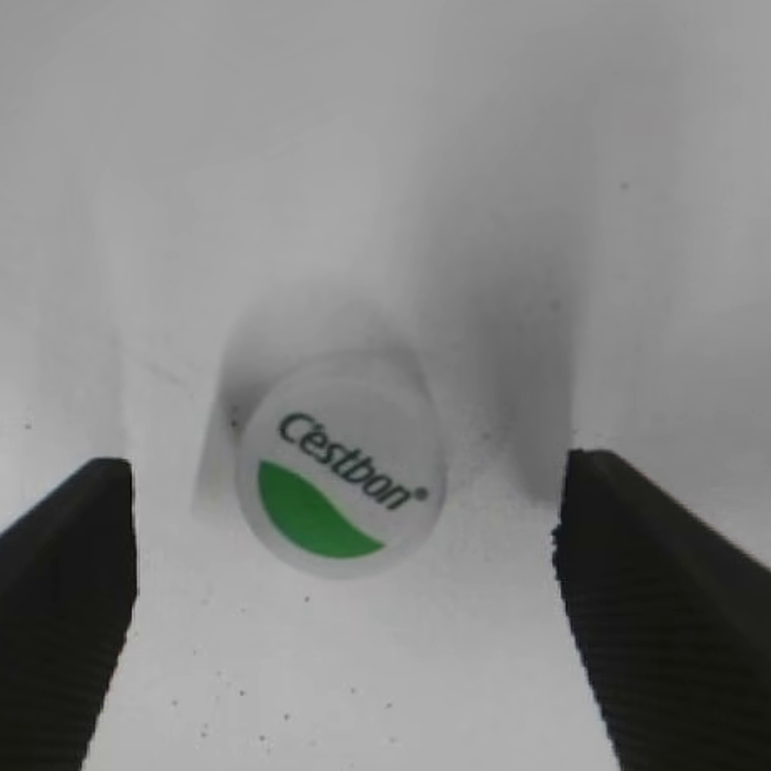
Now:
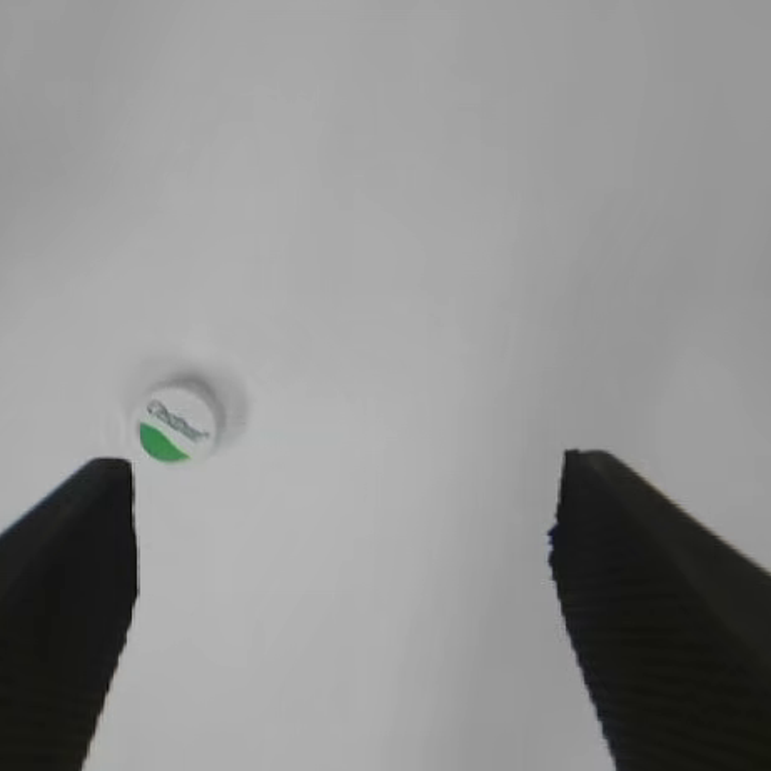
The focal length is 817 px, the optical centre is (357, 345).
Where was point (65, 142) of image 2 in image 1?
out of view
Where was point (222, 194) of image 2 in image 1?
out of view
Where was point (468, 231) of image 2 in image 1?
out of view
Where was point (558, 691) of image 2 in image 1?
out of view
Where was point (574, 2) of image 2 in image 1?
out of view
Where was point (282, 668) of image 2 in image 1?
out of view
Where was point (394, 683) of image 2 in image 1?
out of view
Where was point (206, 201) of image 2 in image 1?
out of view
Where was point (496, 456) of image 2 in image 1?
out of view
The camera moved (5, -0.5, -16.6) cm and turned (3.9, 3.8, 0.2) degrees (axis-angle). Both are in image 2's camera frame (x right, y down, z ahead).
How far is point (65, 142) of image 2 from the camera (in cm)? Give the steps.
Match in image 1: out of view, so can't triangulate
Estimated depth ≈ 28.5 cm
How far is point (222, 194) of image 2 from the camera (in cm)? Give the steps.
Match in image 1: out of view, so can't triangulate
Estimated depth ≈ 28.2 cm
